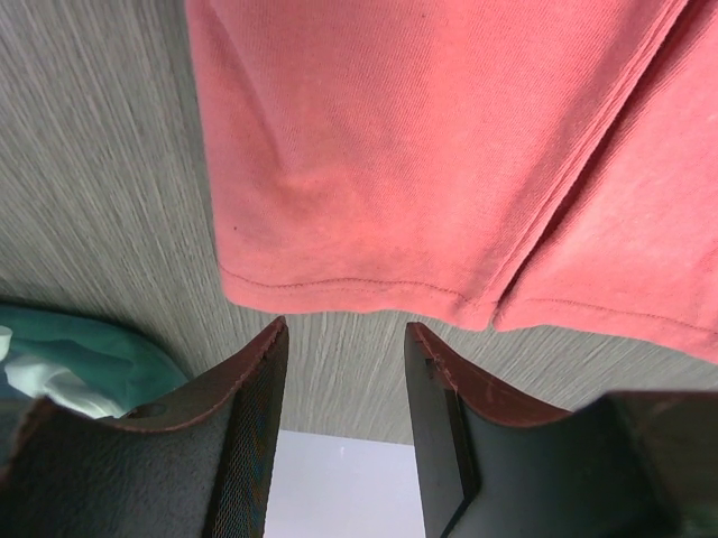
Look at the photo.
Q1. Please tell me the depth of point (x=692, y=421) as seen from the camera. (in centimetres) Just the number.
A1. 3.3

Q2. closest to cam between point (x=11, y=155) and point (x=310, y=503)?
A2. point (x=11, y=155)

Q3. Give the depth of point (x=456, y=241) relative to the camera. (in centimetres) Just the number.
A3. 17.3

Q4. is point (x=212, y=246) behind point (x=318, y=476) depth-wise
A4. No

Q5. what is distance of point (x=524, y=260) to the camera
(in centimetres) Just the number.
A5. 17.3

